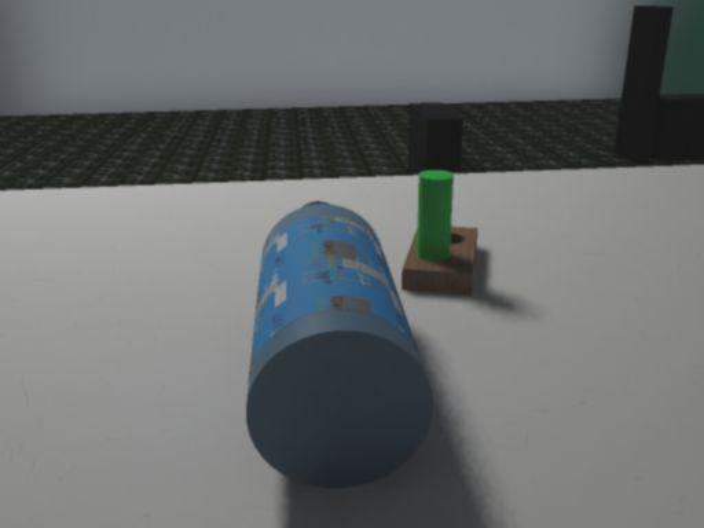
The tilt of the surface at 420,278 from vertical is 1°.
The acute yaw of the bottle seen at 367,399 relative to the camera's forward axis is 5°.
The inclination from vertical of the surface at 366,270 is 62°.
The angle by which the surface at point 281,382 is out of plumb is 0°.
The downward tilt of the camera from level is 23°.
